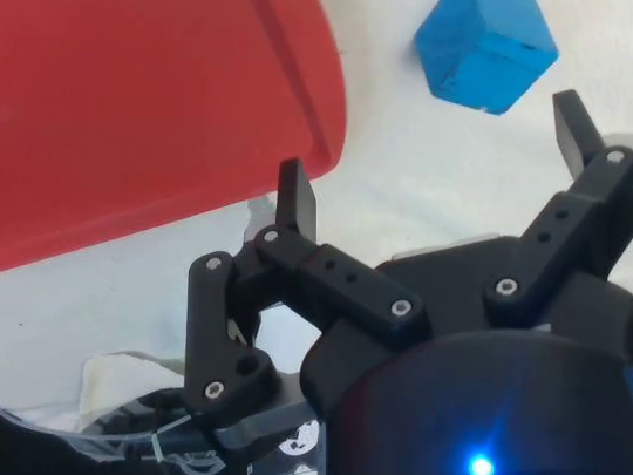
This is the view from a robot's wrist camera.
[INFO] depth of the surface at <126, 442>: 83 centimeters.
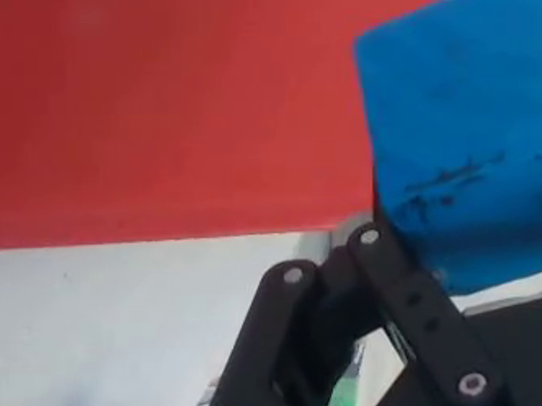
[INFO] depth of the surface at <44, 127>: 45 centimeters.
